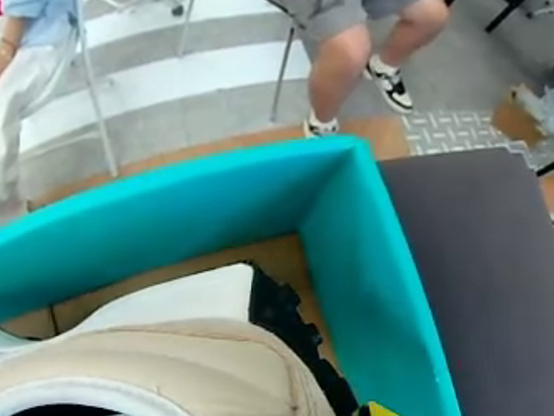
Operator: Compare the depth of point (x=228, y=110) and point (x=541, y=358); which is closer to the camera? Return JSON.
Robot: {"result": "point (x=541, y=358)"}
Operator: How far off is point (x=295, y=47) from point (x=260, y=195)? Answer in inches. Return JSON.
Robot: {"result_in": 53.8}
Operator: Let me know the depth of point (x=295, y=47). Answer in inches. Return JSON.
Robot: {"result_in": 53.8}
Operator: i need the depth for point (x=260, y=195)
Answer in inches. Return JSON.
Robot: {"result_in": 7.1}
